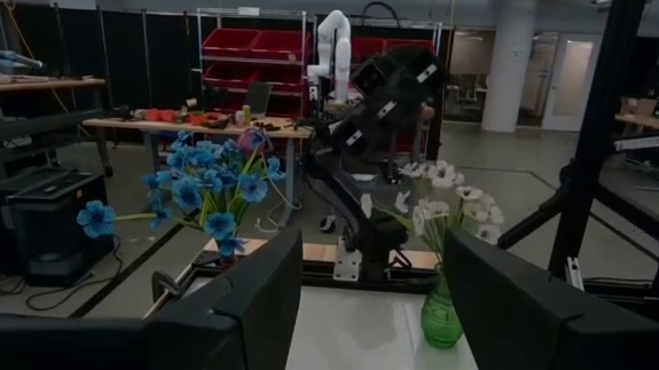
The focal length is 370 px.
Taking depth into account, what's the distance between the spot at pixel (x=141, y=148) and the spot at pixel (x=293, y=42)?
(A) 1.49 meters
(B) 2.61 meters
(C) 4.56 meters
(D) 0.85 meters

(B)

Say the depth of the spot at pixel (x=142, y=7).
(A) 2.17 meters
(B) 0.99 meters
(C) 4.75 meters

(C)

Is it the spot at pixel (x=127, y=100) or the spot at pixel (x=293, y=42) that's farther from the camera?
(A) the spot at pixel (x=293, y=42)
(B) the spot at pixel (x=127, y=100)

(B)

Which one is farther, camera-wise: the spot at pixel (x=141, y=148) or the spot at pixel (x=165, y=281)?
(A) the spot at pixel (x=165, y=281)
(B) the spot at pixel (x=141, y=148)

(B)

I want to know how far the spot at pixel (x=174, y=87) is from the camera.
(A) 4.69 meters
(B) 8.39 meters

(A)

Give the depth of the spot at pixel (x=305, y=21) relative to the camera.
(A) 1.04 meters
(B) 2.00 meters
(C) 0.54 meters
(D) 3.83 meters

(D)

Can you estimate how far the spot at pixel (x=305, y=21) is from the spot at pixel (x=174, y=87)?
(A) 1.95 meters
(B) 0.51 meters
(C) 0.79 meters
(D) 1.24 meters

(A)

